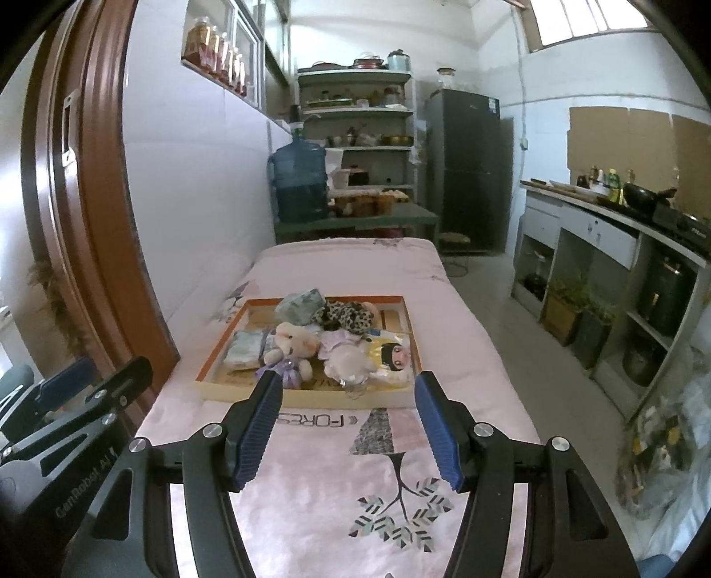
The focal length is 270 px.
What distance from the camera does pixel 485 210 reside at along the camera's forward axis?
2153mm

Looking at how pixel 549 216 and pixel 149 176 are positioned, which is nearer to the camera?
pixel 149 176

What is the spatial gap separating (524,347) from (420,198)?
1702 millimetres

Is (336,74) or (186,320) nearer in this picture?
(186,320)

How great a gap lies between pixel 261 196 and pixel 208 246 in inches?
22.31

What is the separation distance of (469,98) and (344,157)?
1.232 meters

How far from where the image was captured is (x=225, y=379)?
0.360m

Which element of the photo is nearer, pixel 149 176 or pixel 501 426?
pixel 501 426

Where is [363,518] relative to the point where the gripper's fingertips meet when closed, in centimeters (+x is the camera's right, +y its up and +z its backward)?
(1.1, -16.2, -6.9)

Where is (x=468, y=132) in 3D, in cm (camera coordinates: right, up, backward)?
(96.5, 141.4, -179.1)

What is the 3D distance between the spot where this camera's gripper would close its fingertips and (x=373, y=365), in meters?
0.185

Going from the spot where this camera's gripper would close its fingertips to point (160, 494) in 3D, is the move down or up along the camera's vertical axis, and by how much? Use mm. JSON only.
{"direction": "down", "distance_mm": 21}

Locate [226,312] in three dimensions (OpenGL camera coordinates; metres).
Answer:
(-0.262, -0.017, -0.539)

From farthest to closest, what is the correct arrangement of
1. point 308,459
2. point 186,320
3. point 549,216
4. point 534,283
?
point 534,283 > point 549,216 > point 186,320 > point 308,459

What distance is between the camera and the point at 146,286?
33.4 cm

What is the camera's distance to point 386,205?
1281 mm

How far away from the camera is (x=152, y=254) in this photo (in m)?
0.350

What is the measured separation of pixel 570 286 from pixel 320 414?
149.5 cm

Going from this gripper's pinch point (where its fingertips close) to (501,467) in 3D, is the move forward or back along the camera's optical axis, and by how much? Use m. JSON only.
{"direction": "back", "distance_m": 0.073}

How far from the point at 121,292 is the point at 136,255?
6.1cm

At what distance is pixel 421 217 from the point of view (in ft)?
4.160

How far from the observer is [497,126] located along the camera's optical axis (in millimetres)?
1726

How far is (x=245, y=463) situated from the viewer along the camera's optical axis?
6.8 cm

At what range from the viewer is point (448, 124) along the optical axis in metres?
1.762

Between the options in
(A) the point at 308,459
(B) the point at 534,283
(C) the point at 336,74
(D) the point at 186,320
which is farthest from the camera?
(C) the point at 336,74

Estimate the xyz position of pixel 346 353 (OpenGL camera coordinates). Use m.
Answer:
(-0.006, -0.059, -0.326)

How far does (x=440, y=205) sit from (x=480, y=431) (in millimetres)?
2372
